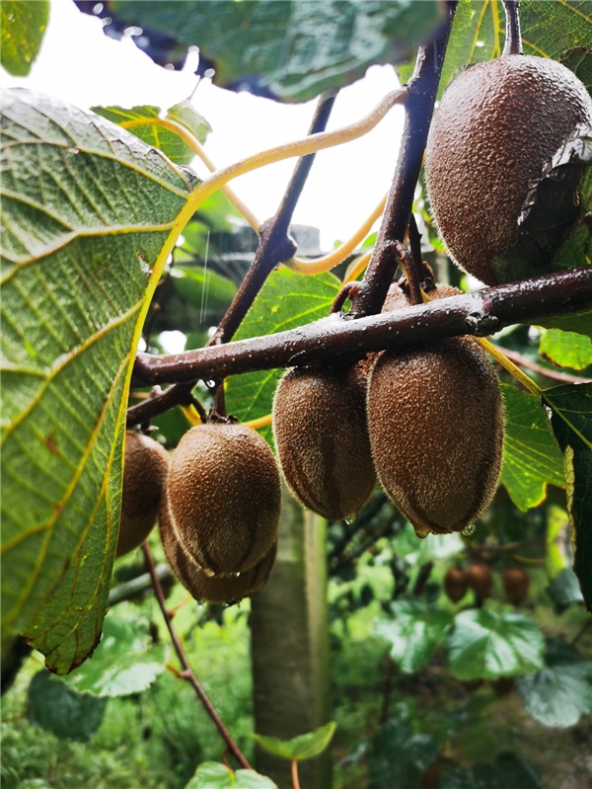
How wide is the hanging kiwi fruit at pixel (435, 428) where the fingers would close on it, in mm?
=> 38 mm.
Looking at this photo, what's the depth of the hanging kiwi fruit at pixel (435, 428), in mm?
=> 258 mm.
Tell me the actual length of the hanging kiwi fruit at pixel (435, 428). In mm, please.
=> 68 mm.
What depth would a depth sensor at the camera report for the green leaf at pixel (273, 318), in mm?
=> 370 mm.
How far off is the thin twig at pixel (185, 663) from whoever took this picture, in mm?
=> 467 mm.
